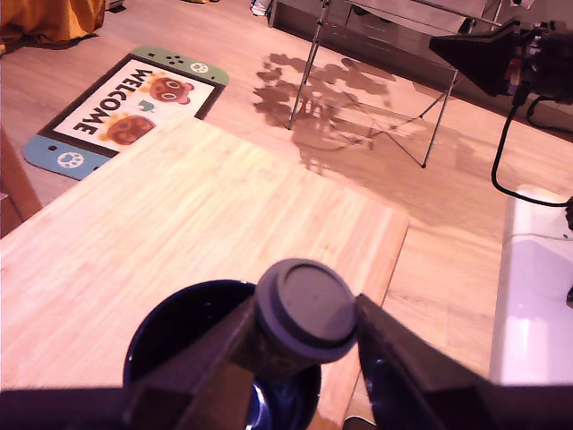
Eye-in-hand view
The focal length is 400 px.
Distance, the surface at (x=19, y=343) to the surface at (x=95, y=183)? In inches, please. ~5.6 in
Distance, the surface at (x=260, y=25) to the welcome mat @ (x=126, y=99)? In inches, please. ~41.6 in
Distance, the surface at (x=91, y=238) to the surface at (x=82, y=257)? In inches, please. ~0.7 in
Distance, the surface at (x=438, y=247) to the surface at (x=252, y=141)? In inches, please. ~31.0 in
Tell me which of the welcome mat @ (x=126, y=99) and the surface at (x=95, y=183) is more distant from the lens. the welcome mat @ (x=126, y=99)
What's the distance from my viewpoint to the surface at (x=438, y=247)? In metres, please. ~1.411 m
